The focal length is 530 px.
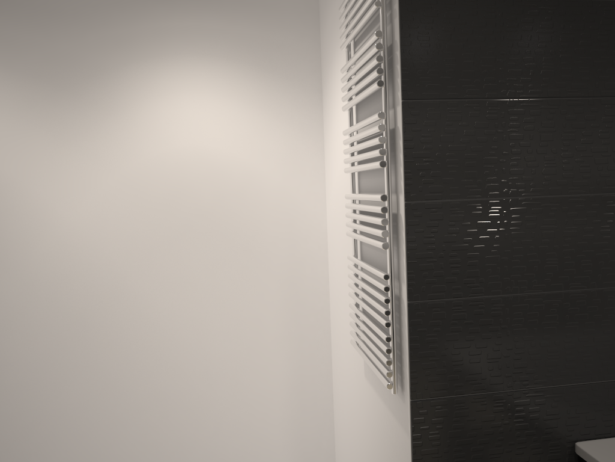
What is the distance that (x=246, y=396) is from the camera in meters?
2.63

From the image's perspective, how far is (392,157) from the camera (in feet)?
5.13

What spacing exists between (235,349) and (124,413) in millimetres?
601

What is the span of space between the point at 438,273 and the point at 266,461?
168 cm

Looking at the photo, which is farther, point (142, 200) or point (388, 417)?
point (142, 200)

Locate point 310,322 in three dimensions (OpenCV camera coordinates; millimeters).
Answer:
(14, 547, 2668)

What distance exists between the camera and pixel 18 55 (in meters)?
2.42

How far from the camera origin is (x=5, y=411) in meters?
2.47

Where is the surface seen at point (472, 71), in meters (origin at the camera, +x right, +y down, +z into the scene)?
(0.46, -0.40, 1.49)

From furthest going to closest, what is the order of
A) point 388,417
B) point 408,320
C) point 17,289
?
point 17,289 > point 388,417 > point 408,320

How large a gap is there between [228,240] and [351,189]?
2.81 ft

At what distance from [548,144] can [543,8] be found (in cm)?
38

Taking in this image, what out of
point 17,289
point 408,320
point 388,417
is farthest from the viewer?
point 17,289

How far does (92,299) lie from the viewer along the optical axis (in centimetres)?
251

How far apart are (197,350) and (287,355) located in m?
0.45

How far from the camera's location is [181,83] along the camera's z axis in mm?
2527

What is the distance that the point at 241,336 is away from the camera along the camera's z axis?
2.62 metres

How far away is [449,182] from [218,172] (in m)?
1.36

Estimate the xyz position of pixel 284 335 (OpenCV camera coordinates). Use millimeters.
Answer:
(-115, 609, 2650)

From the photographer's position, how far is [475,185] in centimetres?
150

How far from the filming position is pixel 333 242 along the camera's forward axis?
2526 mm

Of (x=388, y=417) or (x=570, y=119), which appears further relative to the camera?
(x=388, y=417)

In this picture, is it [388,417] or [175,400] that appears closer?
[388,417]
